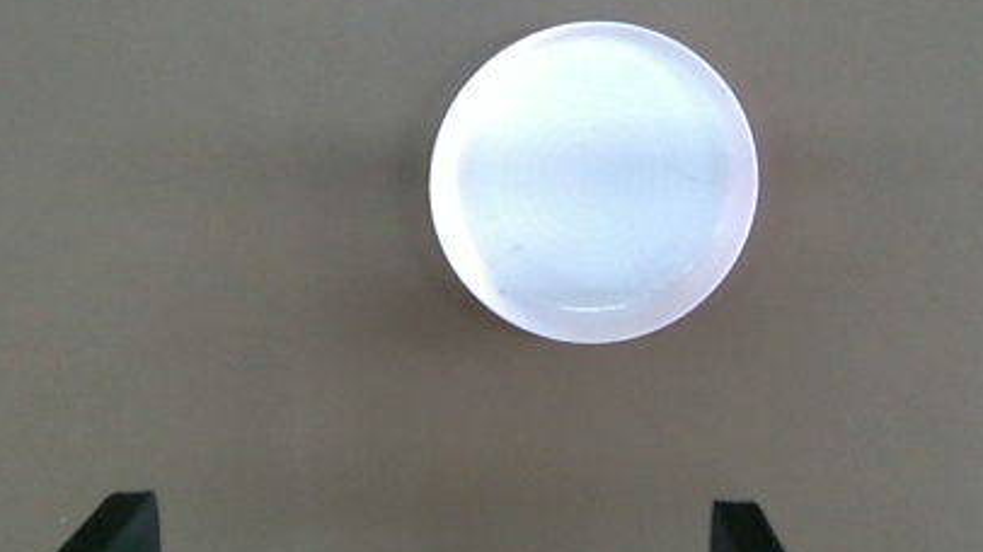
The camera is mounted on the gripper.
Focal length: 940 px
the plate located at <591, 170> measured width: 0.186 metres.
